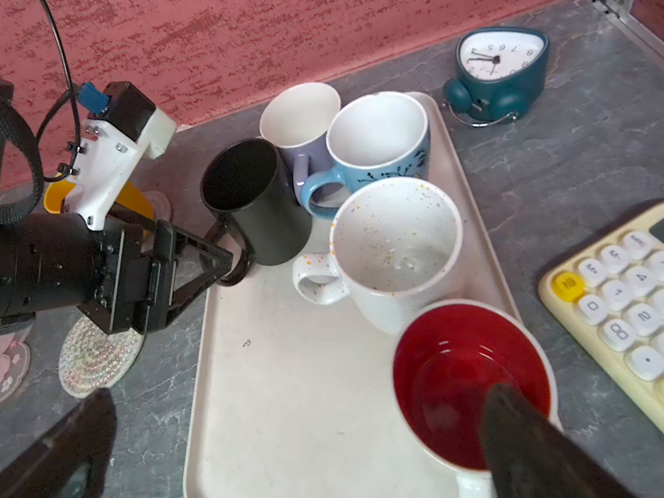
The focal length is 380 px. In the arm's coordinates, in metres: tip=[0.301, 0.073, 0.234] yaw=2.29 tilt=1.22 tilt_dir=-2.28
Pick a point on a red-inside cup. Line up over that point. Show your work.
Red-inside cup: pixel (460, 375)
Spot straight below the gripper: (412, 497)
Offset right in the picture ≈ 0.049 m
Offset up in the picture ≈ 0.063 m
Picture right, in the arm's axes = (cos(yaw), sin(yaw)) = (cos(2.29), sin(2.29)) = (-0.659, 0.752)
Picture up, in the arm's axes = (-sin(yaw), cos(yaw)) = (-0.752, -0.659)
Move = offset right * picture right + offset up * picture up = 0.049 * (-0.659, 0.752) + 0.063 * (-0.752, -0.659) = (-0.080, -0.005) m
Target = tip + move = (0.301, 0.073) + (-0.080, -0.005) = (0.221, 0.068) m
Distance to move = sqrt((-0.080)^2 + (-0.005)^2) = 0.080 m
Lined up before moving (within 0.02 m)? 0.080 >= 0.02, so no
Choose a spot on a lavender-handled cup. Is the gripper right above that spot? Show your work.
Lavender-handled cup: pixel (301, 120)
Spot straight below the gripper: (412, 497)
Offset right in the picture ≈ -0.044 m
Offset up in the picture ≈ 0.312 m
Picture right, in the arm's axes = (cos(yaw), sin(yaw)) = (cos(2.29), sin(2.29)) = (-0.659, 0.752)
Picture up, in the arm's axes = (-sin(yaw), cos(yaw)) = (-0.752, -0.659)
Move = offset right * picture right + offset up * picture up = -0.044 * (-0.659, 0.752) + 0.312 * (-0.752, -0.659) = (-0.206, -0.239) m
Target = tip + move = (0.301, 0.073) + (-0.206, -0.239) = (0.095, -0.166) m
Distance to move = sqrt((-0.206)^2 + (-0.239)^2) = 0.316 m
Lined up (within 0.02 m)? 0.316 >= 0.02, so no
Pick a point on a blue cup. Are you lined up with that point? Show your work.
Blue cup: pixel (379, 138)
Spot straight below the gripper: (412, 497)
Offset right in the picture ≈ 0.034 m, after correcting for the viewing angle (in raw pixels, the point is left of the landing spot)
Offset up in the picture ≈ 0.242 m
Picture right, in the arm's axes = (cos(yaw), sin(yaw)) = (cos(2.29), sin(2.29)) = (-0.659, 0.752)
Picture up, in the arm's axes = (-sin(yaw), cos(yaw)) = (-0.752, -0.659)
Move = offset right * picture right + offset up * picture up = 0.034 * (-0.659, 0.752) + 0.242 * (-0.752, -0.659) = (-0.204, -0.134) m
Target = tip + move = (0.301, 0.073) + (-0.204, -0.134) = (0.097, -0.061) m
Distance to move = sqrt((-0.204)^2 + (-0.134)^2) = 0.244 m
Lined up (within 0.02 m)? 0.244 >= 0.02, so no
